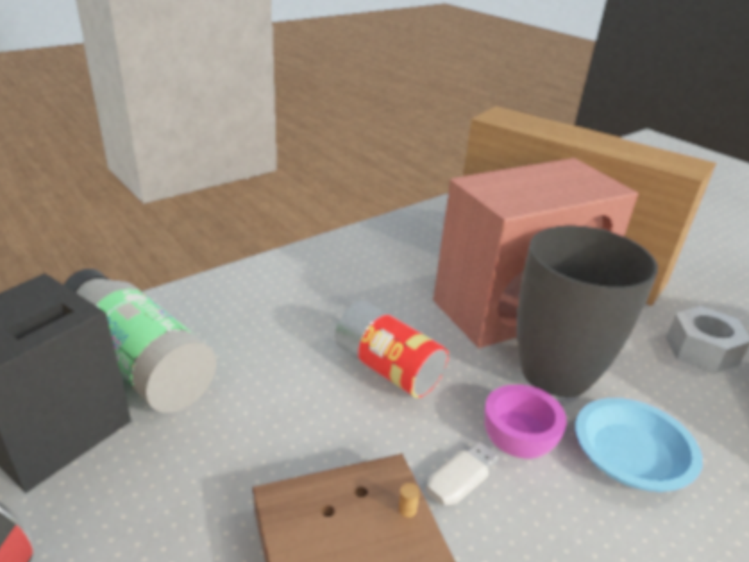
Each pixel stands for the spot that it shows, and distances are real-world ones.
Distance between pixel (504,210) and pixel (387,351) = 4 in
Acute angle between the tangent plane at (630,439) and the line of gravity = 90 degrees
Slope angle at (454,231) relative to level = 90 degrees
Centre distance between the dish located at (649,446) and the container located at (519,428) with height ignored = 2 in
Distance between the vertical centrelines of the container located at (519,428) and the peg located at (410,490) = 4 in
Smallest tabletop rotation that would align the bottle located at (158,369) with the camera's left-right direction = 43 degrees
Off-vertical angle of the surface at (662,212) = 0 degrees
